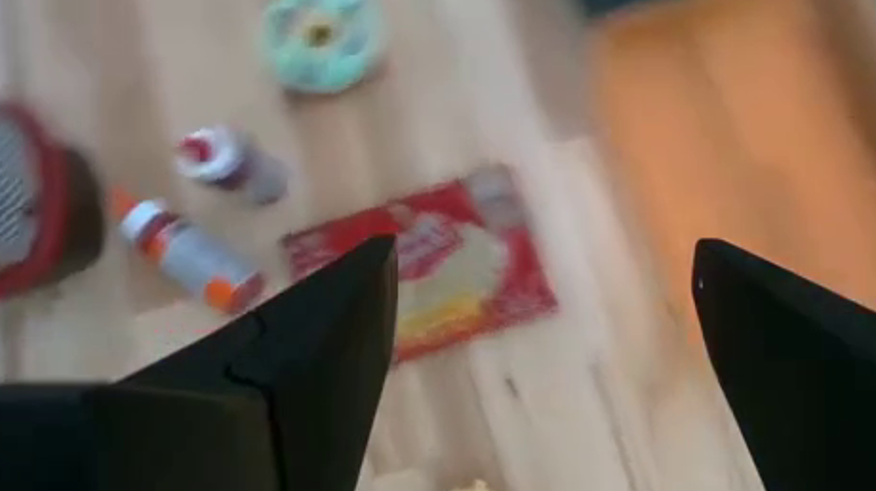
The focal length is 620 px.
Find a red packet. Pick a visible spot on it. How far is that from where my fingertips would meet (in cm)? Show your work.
Where the fingertips would meet: pixel (550, 261), depth: about 10.9 cm
Red packet: pixel (423, 259), depth: about 41.2 cm
Forward = object depth - fingertip depth = 41.2 - 10.9 = 30.3 cm
Right of the fingertips: about -5.5 cm
Down from the fingertips: about 5.0 cm
Straight-line distance = sqrt(forward^2 + right^2 + down^2) = sqrt(30.3^2 + (-5.5)^2 + 5.0^2) = 31.2 cm
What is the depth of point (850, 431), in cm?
6.7
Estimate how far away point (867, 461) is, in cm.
6.4
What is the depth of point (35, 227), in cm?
35.6
